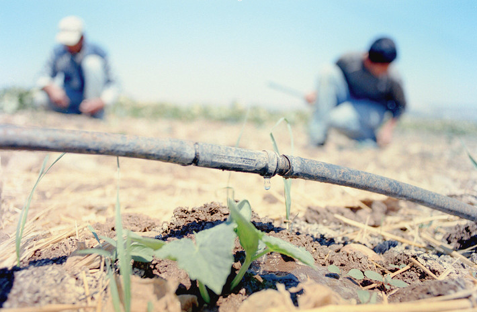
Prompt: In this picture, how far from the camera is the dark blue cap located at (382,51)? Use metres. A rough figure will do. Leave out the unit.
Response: 2.5

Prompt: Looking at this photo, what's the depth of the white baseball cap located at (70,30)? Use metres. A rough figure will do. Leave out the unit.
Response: 3.0

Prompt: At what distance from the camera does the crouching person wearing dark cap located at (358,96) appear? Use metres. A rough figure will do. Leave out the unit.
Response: 3.0

